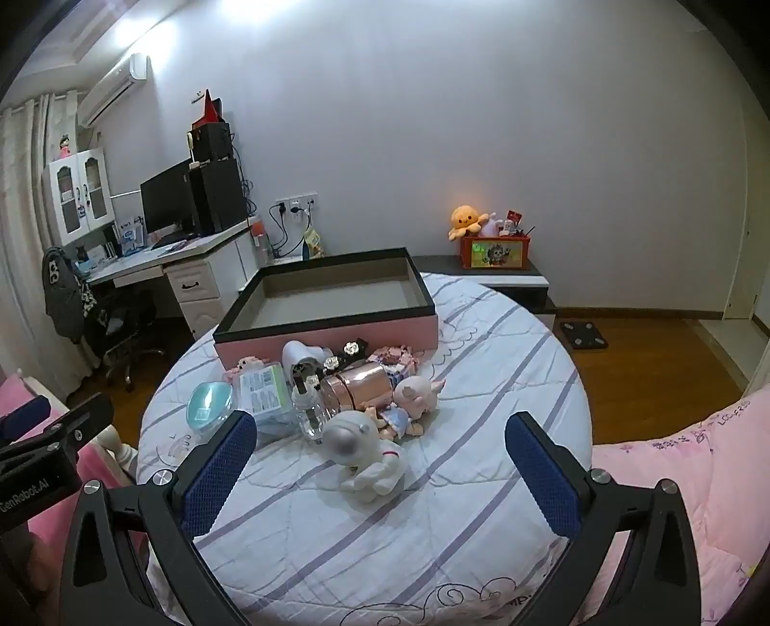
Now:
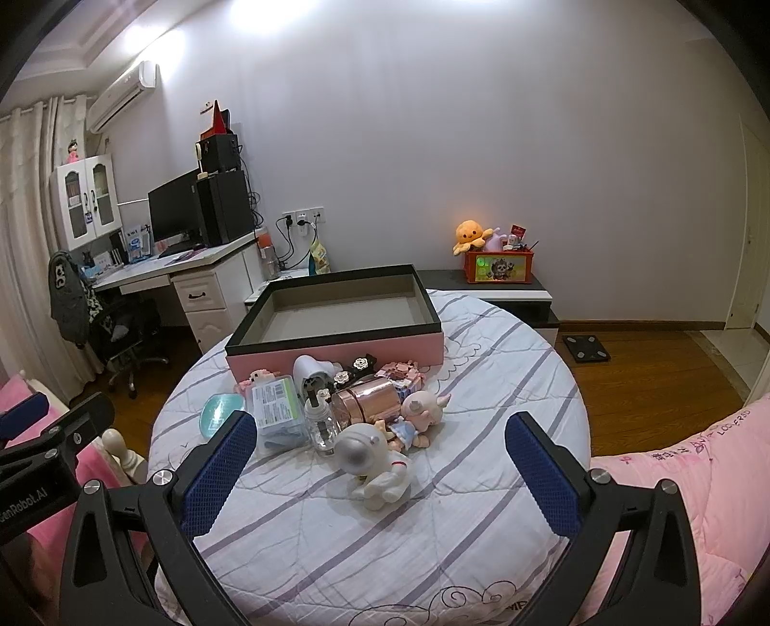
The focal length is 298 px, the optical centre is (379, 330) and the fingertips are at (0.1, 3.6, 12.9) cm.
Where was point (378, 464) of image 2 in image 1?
[368, 454]
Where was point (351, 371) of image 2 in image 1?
[341, 356]
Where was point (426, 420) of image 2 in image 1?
[420, 406]
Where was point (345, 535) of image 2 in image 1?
[335, 529]
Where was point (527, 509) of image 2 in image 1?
[527, 501]
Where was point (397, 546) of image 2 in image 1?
[390, 541]
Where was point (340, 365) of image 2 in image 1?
[330, 350]
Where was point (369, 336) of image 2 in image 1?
[361, 320]
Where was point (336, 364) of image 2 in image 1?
[326, 349]
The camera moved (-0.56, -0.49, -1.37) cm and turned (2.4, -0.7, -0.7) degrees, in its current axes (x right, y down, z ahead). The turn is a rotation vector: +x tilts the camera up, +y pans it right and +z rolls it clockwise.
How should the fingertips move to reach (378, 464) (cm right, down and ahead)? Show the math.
Same point in image 1: (368, 454)
Lens distortion: small
With the camera's turn undone = (368, 454) rotated by (-2.4, 0.7, 0.7) degrees = (370, 469)
Parallax in x = 370 − 378 = -8 px, too small to triangulate
Depth ≈ 21.3 cm
Right of the camera ≈ -0.1 cm
Down from the camera ≈ 10.3 cm
Offset = (right, down, depth) − fingertips = (-0.1, 10.3, 21.3) − (0.1, 3.6, 12.9) = (-0.2, 6.7, 8.4) cm
Is that point where the fingertips would close? no
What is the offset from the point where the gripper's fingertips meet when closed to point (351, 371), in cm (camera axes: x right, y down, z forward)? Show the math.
Same point in image 1: (341, 356)
Lens distortion: small
With the camera's turn undone = (341, 356) rotated by (-2.4, 0.7, 0.7) degrees = (344, 368)
Parallax in x = 344 − 351 = -7 px, too small to triangulate
Depth ≈ 33.5 cm
Right of the camera = (x − centre x) × depth ÷ focal length = (351 − 379) × 33.5 ÷ 298 = -3.1 cm
Down from the camera = (y − centre y) × depth ÷ focal length = (371 − 330) × 33.5 ÷ 298 = 4.6 cm
Offset = (right, down, depth) − fingertips = (-3.1, 4.6, 33.5) − (0.1, 3.6, 12.9) = (-3.2, 1.0, 20.6) cm
Is that point where the fingertips would close? no
